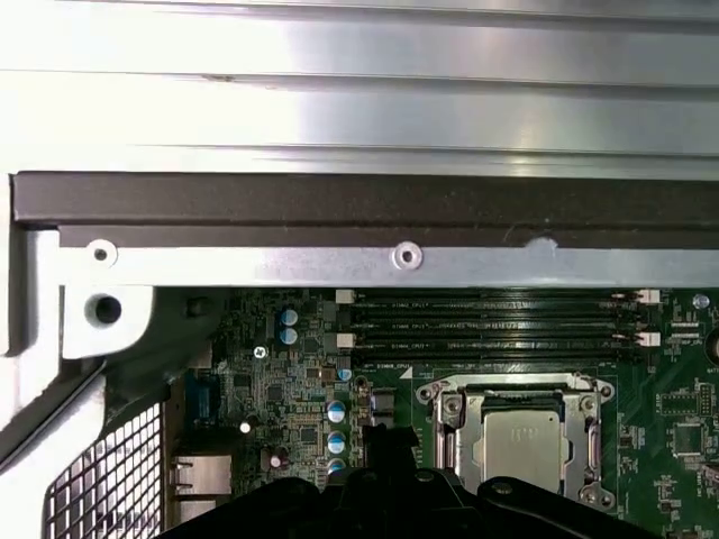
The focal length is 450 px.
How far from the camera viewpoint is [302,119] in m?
0.25

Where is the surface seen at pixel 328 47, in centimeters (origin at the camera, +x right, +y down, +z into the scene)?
(-1.7, -12.8, 24.7)

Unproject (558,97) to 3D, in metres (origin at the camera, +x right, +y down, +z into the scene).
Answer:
(0.115, -0.103, 0.254)

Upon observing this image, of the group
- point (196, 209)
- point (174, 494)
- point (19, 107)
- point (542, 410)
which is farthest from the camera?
point (19, 107)

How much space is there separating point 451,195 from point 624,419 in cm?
21.6

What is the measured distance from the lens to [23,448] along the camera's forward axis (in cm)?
8.6

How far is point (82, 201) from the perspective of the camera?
0.07 meters

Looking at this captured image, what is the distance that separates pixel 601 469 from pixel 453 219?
21.9 centimetres

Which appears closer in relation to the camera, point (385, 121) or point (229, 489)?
point (229, 489)

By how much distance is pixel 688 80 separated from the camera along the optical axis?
255 millimetres

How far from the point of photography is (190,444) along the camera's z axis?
19.8 centimetres

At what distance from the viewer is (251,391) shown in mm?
219

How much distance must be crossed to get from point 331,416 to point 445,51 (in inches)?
8.17

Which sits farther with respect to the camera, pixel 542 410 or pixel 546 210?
pixel 542 410

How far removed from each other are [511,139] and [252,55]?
0.15 meters

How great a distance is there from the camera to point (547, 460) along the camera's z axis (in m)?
0.22

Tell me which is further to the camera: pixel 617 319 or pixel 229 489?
pixel 617 319

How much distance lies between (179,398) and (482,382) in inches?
5.71

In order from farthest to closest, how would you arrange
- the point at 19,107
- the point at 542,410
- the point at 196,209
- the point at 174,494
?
the point at 19,107
the point at 542,410
the point at 174,494
the point at 196,209

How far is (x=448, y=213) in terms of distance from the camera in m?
0.07

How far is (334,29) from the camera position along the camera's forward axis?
0.25 meters

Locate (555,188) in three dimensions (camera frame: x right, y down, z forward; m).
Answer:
(0.033, -0.015, 0.074)

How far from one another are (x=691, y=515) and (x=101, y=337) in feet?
0.95
